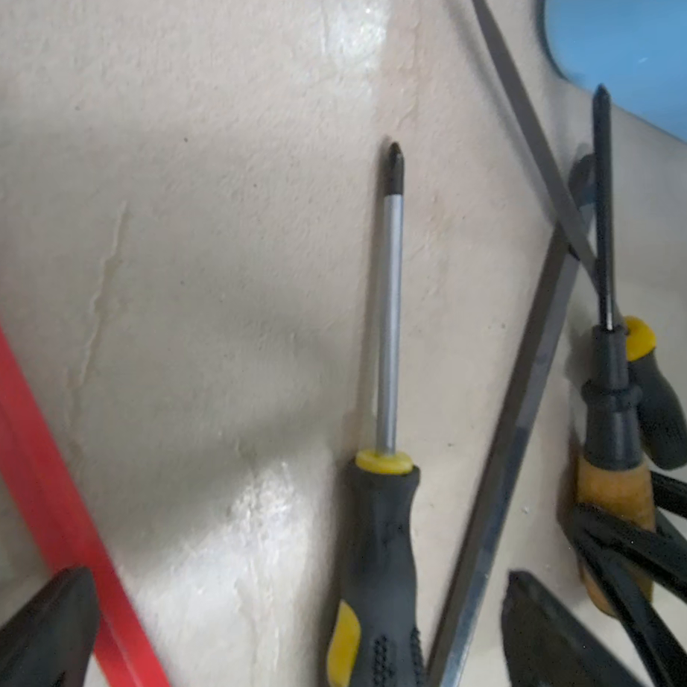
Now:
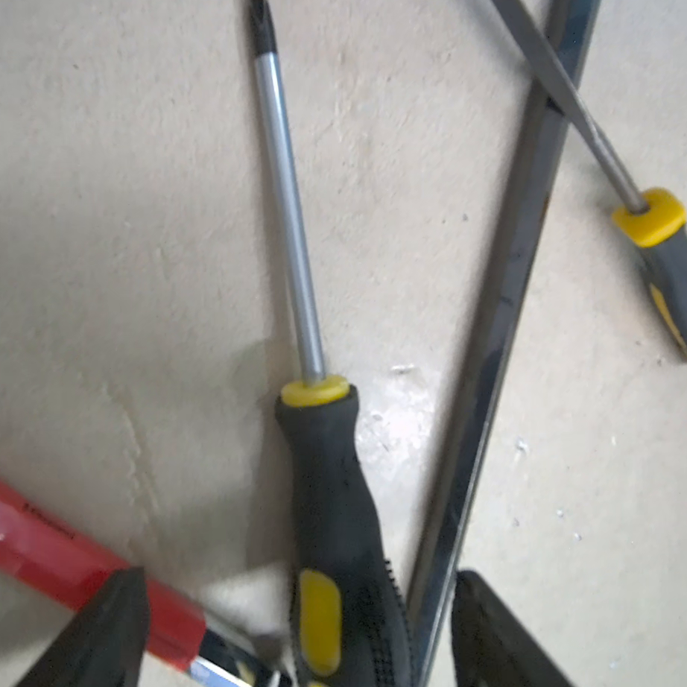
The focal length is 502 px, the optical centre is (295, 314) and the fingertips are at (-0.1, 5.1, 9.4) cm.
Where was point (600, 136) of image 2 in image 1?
[600, 274]
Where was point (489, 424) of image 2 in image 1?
[512, 491]
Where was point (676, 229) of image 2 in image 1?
[650, 350]
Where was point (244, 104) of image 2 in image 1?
[366, 226]
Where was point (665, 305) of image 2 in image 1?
[633, 405]
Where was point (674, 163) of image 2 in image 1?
[639, 297]
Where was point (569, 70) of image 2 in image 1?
[585, 223]
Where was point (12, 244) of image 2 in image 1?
[187, 321]
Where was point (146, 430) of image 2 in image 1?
[262, 482]
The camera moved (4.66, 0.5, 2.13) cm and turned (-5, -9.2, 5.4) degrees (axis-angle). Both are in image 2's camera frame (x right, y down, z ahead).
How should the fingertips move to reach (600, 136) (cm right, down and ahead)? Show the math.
In image 1: (600, 274)
Lens distortion: small
With the camera's turn undone = (600, 274) rotated by (5, 9.2, -5.4) degrees = (721, 185)
Shift in x = 721 − 600 = 121 px
Pixels from centre = 721 − 295 = 426 px
Depth = (focal length × move right − pixels from centre × move ahead) / shift = (502 × 4.66 − 426 × 2.13) / 121 = (2339.32 − 907.38) / 121 = 1431.94 / 121 = 11.8 cm
Right of the camera ≈ 7.3 cm
Down from the camera ≈ -3.9 cm
From the fingertips = (right, down, depth) − fingertips = (7.3, -3.9, 11.8) − (-0.1, 5.1, 9.4) = (7.4, -9.0, 2.4) cm
If I closed now, would that point be between the fingertips? no
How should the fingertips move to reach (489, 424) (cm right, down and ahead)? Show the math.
In image 1: (512, 491)
Lens distortion: small
With the camera's turn undone = (512, 491) rotated by (5, 9.2, -5.4) degrees = (624, 430)
Shift in x = 624 − 489 = 135 px
Pixels from centre = 624 − 295 = 329 px
Depth = (focal length × move right − pixels from centre × move ahead) / shift = (502 × 4.66 − 329 × 2.13) / 135 = (2339.32 − 700.77) / 135 = 1638.55 / 135 = 12.1 cm
Right of the camera ≈ 4.7 cm
Down from the camera ≈ 2.5 cm
From the fingertips = (right, down, depth) − fingertips = (4.7, 2.5, 12.1) − (-0.1, 5.1, 9.4) = (4.8, -2.6, 2.7) cm
If I closed now, would that point be between the fingertips? no
